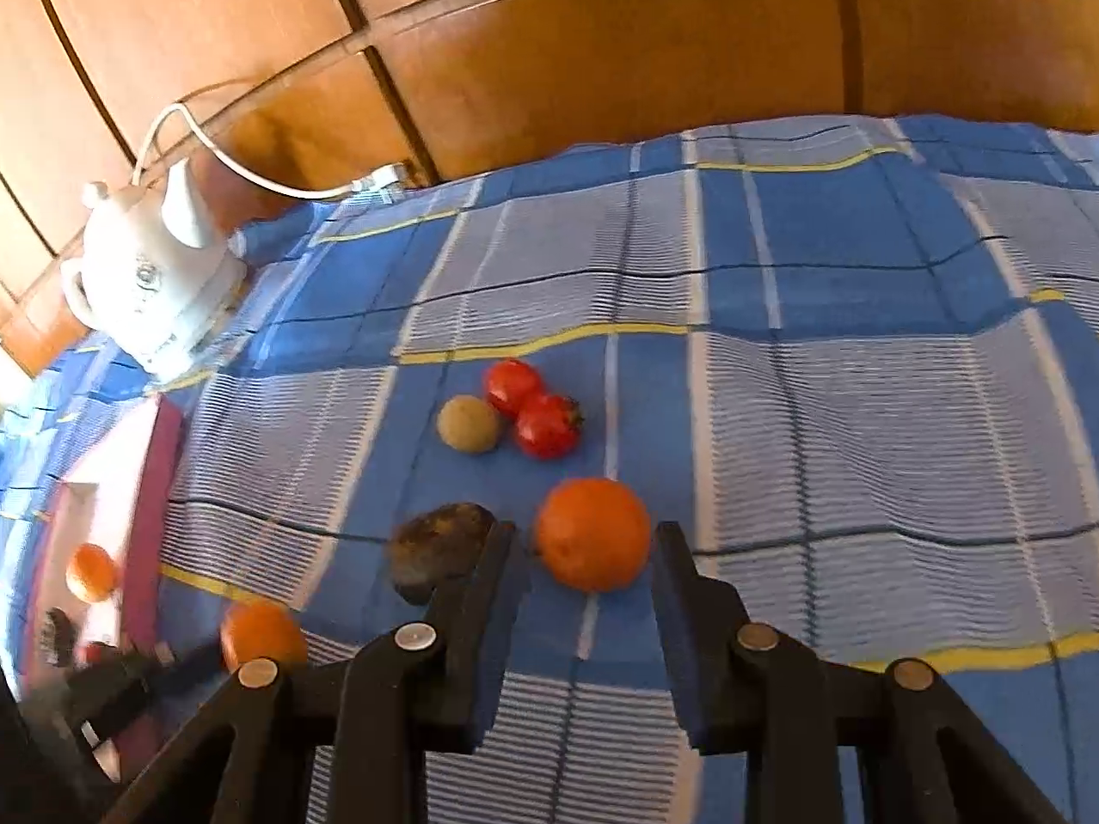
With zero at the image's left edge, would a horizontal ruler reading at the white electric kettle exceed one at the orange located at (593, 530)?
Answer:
no
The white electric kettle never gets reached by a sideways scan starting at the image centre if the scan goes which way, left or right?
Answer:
right
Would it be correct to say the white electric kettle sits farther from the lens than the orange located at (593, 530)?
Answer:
yes
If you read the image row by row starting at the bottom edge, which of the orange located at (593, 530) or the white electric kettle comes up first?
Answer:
the orange
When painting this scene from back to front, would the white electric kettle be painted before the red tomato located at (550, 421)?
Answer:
yes
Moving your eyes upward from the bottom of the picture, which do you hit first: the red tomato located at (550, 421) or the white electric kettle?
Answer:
the red tomato
